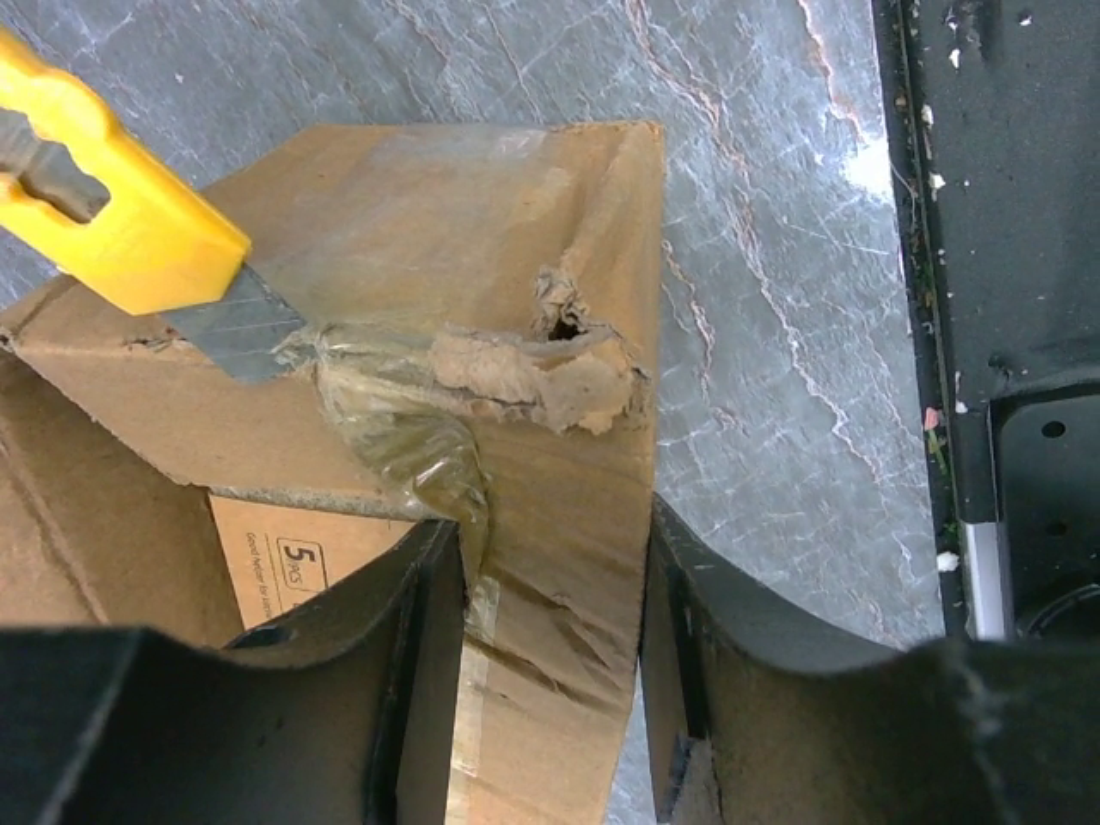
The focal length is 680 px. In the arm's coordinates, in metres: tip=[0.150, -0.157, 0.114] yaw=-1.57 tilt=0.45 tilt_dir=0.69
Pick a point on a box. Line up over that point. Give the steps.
Box: at (499, 248)
Going straight down, the gripper lands at: (552, 499)
Offset right in the image ~ -0.014 m
Offset up in the image ~ 0.052 m
Image right, in the arm's axes = (cos(yaw), sin(yaw)) = (cos(-1.57), sin(-1.57)) = (0.001, -1.000)
Image up, in the arm's axes = (-sin(yaw), cos(yaw)) = (1.000, 0.001)
Move = offset right * image right + offset up * image up = -0.014 * (0.001, -1.000) + 0.052 * (1.000, 0.001) = (0.052, 0.014) m
Target = tip + move = (0.150, -0.157) + (0.052, 0.014) = (0.202, -0.143) m
Length of the move = sqrt(0.052**2 + 0.014**2) = 0.054 m
Lined up before moving (within 0.02 m)? 0.054 >= 0.02, so no
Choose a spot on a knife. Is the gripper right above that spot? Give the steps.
Knife: at (86, 196)
Going straight down, the gripper lands at: (552, 499)
Offset right in the image ~ -0.054 m
Offset up in the image ~ 0.071 m
Image right, in the arm's axes = (cos(yaw), sin(yaw)) = (cos(-1.57), sin(-1.57)) = (0.001, -1.000)
Image up, in the arm's axes = (-sin(yaw), cos(yaw)) = (1.000, 0.001)
Move = offset right * image right + offset up * image up = -0.054 * (0.001, -1.000) + 0.071 * (1.000, 0.001) = (0.071, 0.054) m
Target = tip + move = (0.150, -0.157) + (0.071, 0.054) = (0.221, -0.103) m
Length of the move = sqrt(0.071**2 + 0.054**2) = 0.089 m
Lined up (within 0.02 m)? 0.089 >= 0.02, so no
